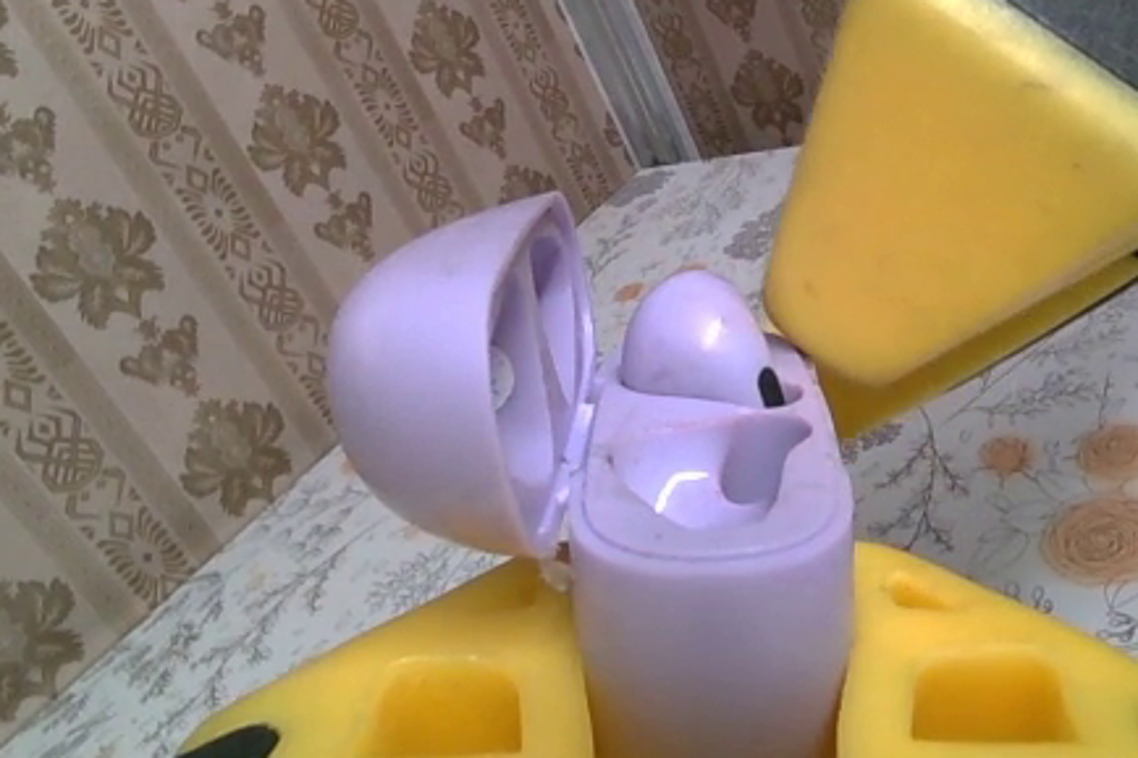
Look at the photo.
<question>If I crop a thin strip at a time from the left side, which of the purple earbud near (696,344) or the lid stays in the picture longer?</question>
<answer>The purple earbud.</answer>
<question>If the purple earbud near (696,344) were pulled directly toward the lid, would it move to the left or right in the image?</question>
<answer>Left.</answer>
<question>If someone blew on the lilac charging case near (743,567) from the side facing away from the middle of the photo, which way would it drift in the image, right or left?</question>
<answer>Left.</answer>
